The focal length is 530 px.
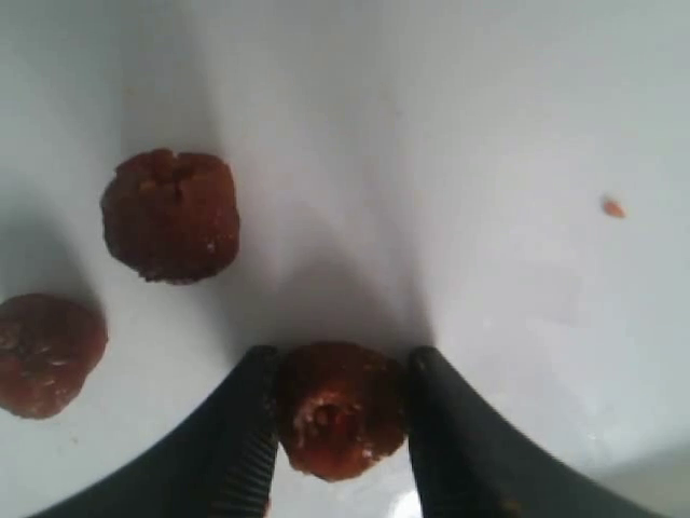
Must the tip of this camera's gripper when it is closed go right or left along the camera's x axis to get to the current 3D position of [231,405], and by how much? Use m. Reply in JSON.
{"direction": "left", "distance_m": 0.018}

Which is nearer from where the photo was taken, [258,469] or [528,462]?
[528,462]

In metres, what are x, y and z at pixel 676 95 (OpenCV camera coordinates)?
(0.066, -0.028, 0.107)

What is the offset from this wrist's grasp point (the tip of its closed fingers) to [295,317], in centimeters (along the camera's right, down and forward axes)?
(-1.0, -1.3, 0.2)

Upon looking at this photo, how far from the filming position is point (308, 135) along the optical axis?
0.112 metres

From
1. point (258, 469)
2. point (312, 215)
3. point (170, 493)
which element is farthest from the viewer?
point (312, 215)

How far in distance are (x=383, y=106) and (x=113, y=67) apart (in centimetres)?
5.6

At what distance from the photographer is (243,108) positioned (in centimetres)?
11.1

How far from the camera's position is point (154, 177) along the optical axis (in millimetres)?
97

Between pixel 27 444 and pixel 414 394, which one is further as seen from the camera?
pixel 27 444

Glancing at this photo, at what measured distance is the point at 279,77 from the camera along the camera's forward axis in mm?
109

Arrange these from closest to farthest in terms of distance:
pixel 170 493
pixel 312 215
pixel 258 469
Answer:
pixel 170 493 → pixel 258 469 → pixel 312 215

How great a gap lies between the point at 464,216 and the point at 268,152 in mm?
44

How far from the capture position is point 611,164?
11.1 cm

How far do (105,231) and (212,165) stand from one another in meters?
0.023

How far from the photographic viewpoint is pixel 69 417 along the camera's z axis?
0.131 metres

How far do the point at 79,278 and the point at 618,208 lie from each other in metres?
0.119

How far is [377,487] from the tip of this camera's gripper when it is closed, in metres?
0.033

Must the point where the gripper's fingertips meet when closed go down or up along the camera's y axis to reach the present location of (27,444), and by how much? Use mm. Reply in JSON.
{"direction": "down", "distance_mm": 19}

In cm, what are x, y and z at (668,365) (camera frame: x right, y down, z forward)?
(7.3, 2.9, 12.1)

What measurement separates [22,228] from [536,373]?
12.0 cm

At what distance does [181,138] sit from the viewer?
11.3 cm

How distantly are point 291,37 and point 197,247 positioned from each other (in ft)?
0.152

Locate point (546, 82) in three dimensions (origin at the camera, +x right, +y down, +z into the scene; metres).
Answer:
(0.041, -0.031, 0.107)

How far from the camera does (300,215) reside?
0.381 ft

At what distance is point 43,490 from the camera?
0.447 ft

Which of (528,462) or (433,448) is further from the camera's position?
(433,448)
